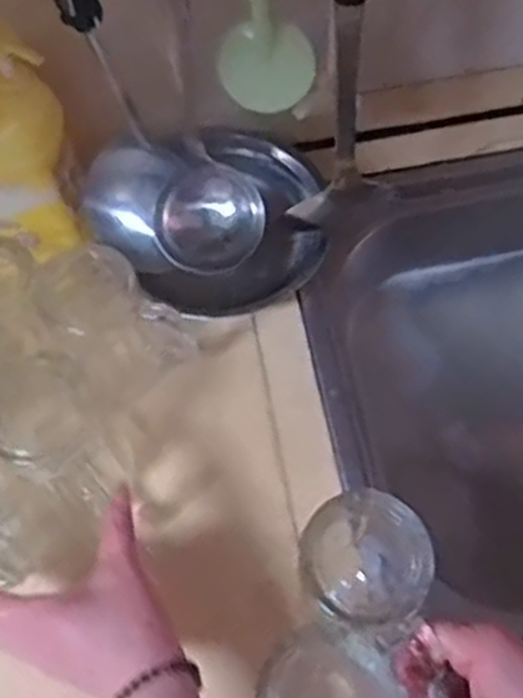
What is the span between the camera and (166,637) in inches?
18.77

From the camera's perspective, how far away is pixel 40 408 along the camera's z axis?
606 millimetres

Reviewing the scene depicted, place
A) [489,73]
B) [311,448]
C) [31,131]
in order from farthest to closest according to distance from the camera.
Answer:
[489,73] > [311,448] > [31,131]

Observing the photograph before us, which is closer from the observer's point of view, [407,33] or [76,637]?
[76,637]

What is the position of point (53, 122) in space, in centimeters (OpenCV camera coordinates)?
(-14.9, -16.2, 58.7)

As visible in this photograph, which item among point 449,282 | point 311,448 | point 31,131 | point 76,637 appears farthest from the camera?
point 449,282

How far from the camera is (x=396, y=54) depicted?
68.0 centimetres

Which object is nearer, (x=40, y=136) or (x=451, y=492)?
(x=40, y=136)

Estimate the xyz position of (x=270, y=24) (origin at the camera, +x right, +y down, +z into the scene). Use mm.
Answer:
(5, -184, 458)

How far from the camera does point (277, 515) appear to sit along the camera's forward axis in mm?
623

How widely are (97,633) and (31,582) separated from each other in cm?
12.7

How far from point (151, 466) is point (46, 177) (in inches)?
9.00

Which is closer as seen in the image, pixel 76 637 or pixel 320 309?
pixel 76 637

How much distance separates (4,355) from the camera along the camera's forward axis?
0.590 meters

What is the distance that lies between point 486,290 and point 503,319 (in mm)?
32

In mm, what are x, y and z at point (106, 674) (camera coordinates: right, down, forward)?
(-82, 171, 468)

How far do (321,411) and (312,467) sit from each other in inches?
1.79

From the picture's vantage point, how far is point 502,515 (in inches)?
29.25

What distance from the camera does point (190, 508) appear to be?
0.631 meters

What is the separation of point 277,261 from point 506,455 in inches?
10.82

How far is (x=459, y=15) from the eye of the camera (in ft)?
2.172

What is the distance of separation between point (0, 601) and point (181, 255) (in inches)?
8.90

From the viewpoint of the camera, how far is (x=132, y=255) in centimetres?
60.1
